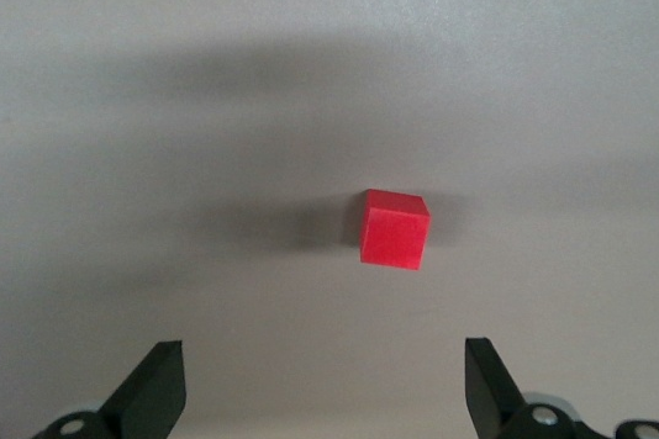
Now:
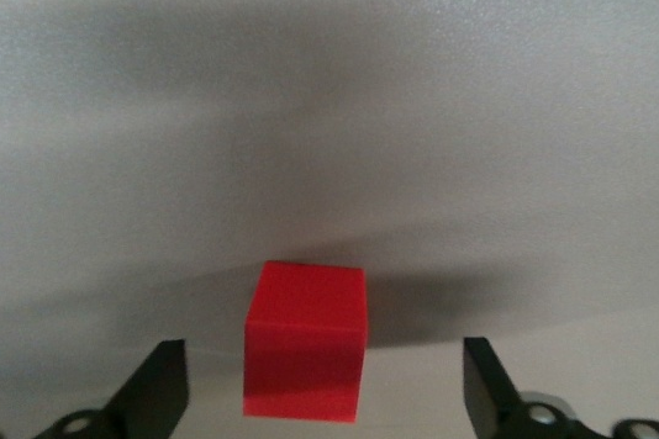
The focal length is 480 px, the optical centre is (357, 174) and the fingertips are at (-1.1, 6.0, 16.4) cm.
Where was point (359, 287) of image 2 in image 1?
[422, 203]
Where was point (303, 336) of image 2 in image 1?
[397, 217]
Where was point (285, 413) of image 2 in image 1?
[383, 259]
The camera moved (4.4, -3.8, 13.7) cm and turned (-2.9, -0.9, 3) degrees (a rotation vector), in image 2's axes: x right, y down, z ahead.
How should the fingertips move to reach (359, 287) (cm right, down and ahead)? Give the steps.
Match in image 1: (422, 203)
Lens distortion: small
Corrected for the turn = (422, 203) rotated by (2.9, 0.9, -3) degrees = (430, 175)
Shift in y = 175 − 287 = -112 px
Pixels from centre = 175 − 174 = 1 px
Depth = (focal length × move down − pixels from centre × move ahead) ÷ shift = (480 × (-3.8) − 1 × 13.7) ÷ (-112) = (-1824 − 13.7) ÷ (-112) = -1837.7 ÷ (-112) = 16.4 cm
Right of the camera = (x − centre x) × depth ÷ focal length = (359 − 357) × 16.4 ÷ 480 = 0.1 cm
Down from the camera = (y − centre y) × depth ÷ focal length = (287 − 174) × 16.4 ÷ 480 = 3.9 cm
From the fingertips = (right, down, depth) − fingertips = (0.1, 3.9, 16.4) − (-1.1, 6.0, 16.4) = (1.2, -2.1, 0.0) cm
Would closing now pinch that exact spot? no
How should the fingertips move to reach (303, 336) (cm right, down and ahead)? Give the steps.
Match in image 1: (397, 217)
Lens distortion: small
Corrected for the turn = (397, 217) rotated by (2.9, 0.9, -3) degrees = (406, 190)
Shift in y = 190 − 336 = -146 px
Pixels from centre = 190 − 174 = 16 px
Depth = (focal length × move down − pixels from centre × move ahead) ÷ shift = (480 × (-3.8) − 16 × 13.7) ÷ (-146) = (-1824 − 219.2) ÷ (-146) = -2043.2 ÷ (-146) = 14.0 cm
Right of the camera = (x − centre x) × depth ÷ focal length = (303 − 357) × 14.0 ÷ 480 = -1.6 cm
Down from the camera = (y − centre y) × depth ÷ focal length = (336 − 174) × 14.0 ÷ 480 = 4.7 cm
From the fingertips = (right, down, depth) − fingertips = (-1.6, 4.7, 14.0) − (-1.1, 6.0, 16.4) = (-0.5, -1.3, -2.4) cm
Would closing now pinch that exact spot? maybe
